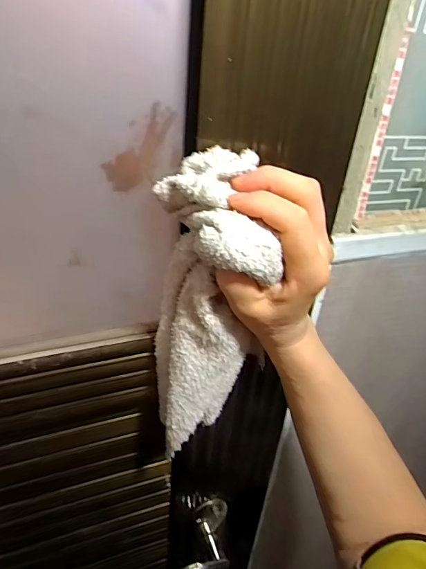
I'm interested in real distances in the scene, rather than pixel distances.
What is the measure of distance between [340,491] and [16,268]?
0.326m

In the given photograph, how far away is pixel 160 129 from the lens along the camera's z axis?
10.79 inches

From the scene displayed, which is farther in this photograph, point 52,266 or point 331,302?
point 331,302

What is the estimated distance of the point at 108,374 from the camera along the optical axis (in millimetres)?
355

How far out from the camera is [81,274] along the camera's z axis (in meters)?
0.321

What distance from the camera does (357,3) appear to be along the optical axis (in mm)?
271

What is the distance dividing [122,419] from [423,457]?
0.938 meters

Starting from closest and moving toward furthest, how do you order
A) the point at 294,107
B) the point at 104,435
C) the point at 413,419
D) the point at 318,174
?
the point at 294,107, the point at 318,174, the point at 104,435, the point at 413,419

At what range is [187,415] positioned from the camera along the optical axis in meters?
0.351

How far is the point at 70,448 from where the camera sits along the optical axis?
40.7 cm

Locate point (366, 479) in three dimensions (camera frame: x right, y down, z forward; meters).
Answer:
(0.132, 0.168, 0.354)

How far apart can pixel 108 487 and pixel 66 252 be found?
301 millimetres

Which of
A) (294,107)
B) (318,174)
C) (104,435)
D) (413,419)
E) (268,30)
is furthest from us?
(413,419)

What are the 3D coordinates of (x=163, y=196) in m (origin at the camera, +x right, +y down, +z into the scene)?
(-0.033, -0.059, 0.275)

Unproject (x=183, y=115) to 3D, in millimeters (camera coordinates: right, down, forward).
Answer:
(-20, -114, 277)

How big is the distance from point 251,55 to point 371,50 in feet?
0.314

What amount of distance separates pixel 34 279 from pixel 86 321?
0.055 m

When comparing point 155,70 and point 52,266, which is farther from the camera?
point 52,266

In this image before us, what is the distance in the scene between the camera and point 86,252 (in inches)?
12.26

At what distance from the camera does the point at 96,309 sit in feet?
1.115

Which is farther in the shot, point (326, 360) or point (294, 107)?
point (326, 360)

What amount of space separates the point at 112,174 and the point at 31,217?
6.5 cm

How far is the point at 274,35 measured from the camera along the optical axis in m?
0.257
